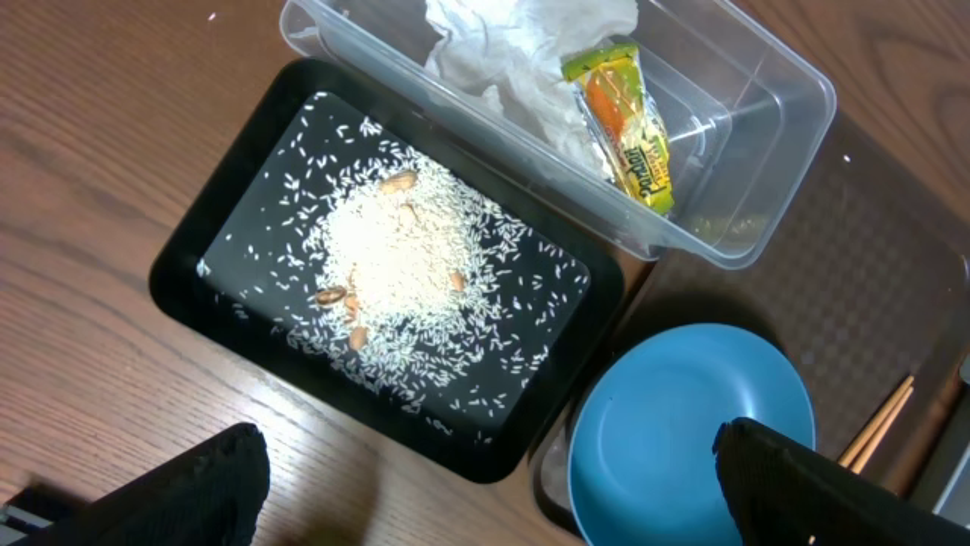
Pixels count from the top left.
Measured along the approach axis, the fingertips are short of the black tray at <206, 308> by 0.22 m.
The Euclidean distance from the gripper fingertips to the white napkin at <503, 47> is 0.30 m.
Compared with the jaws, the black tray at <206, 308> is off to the left.
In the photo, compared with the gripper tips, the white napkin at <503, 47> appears higher.
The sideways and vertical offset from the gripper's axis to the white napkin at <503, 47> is 0.01 m to the right and 0.06 m up.
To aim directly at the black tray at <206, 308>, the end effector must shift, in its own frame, down.
